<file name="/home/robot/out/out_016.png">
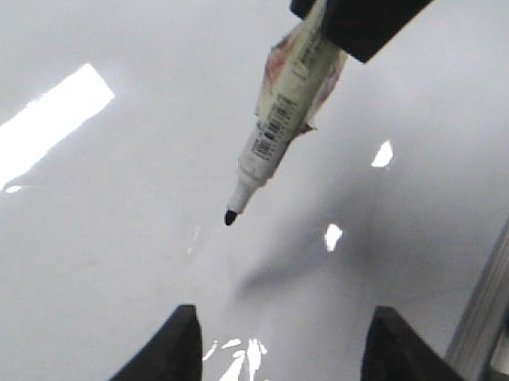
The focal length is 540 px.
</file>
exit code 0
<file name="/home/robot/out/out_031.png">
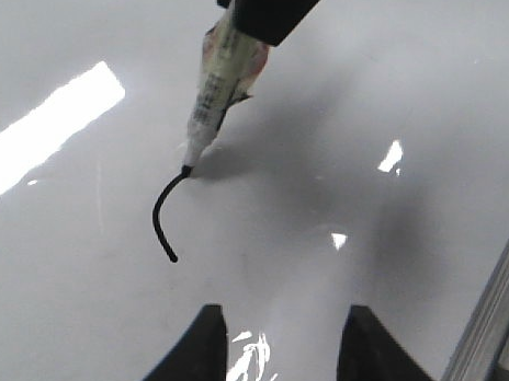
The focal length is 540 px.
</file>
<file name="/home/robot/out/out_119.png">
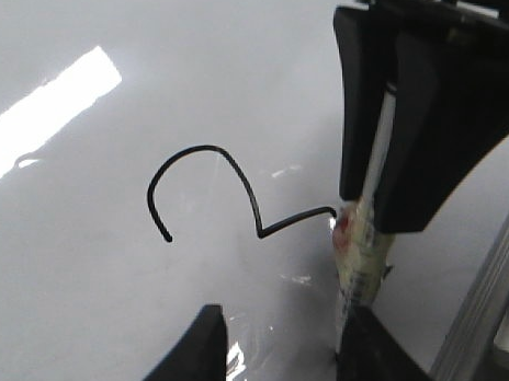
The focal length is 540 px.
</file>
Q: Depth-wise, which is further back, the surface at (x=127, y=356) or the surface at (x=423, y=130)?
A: The surface at (x=127, y=356).
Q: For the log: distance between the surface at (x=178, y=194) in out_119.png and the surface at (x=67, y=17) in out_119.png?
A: 10.2 centimeters.
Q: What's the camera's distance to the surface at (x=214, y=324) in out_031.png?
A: 10.0 centimeters.
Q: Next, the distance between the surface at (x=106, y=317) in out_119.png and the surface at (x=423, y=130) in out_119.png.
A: 13.7 centimeters.
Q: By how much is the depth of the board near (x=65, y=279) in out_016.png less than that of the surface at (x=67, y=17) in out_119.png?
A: 4.5 centimeters.
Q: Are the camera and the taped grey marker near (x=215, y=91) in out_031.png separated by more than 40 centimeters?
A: No.
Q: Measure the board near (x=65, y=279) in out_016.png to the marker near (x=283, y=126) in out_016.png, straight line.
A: 10.7 centimeters.
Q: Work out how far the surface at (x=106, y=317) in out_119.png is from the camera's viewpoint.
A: 21.2 centimeters.
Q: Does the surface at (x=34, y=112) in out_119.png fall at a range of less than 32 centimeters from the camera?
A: Yes.
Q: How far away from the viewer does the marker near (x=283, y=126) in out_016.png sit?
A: 18.7 centimeters.
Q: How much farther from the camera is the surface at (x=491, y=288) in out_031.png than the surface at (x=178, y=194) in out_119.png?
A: 3.8 centimeters.
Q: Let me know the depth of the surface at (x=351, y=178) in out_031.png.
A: 28.4 centimeters.
